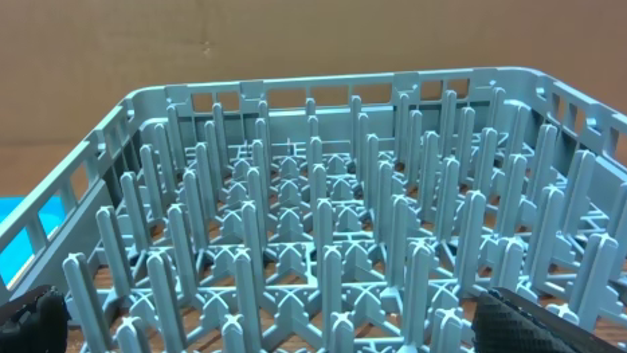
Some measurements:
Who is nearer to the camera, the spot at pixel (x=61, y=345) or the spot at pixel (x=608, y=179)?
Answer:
the spot at pixel (x=61, y=345)
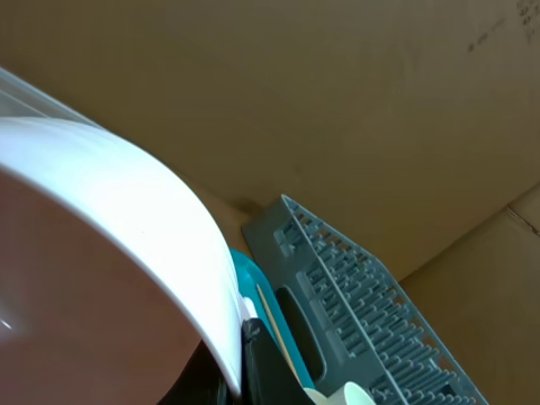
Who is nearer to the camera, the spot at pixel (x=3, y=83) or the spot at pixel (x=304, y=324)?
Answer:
the spot at pixel (x=3, y=83)
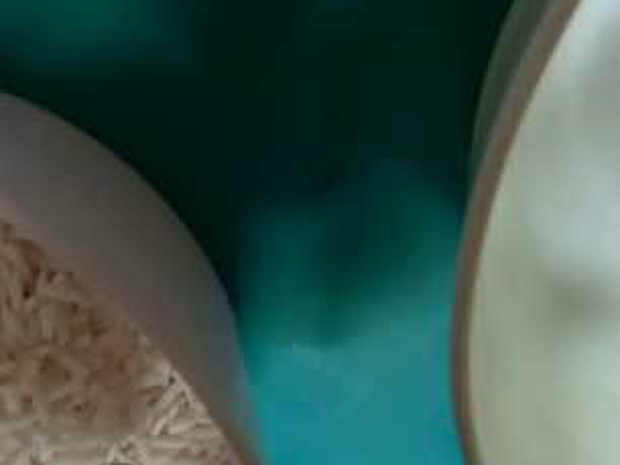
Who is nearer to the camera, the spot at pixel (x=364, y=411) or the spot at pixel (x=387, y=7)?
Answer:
the spot at pixel (x=387, y=7)
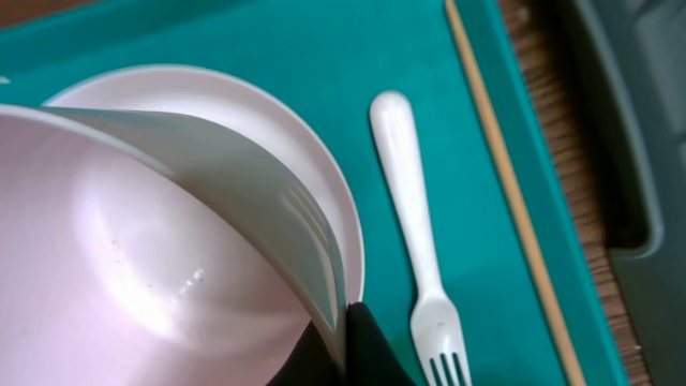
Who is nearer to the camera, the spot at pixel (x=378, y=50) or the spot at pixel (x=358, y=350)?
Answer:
the spot at pixel (x=358, y=350)
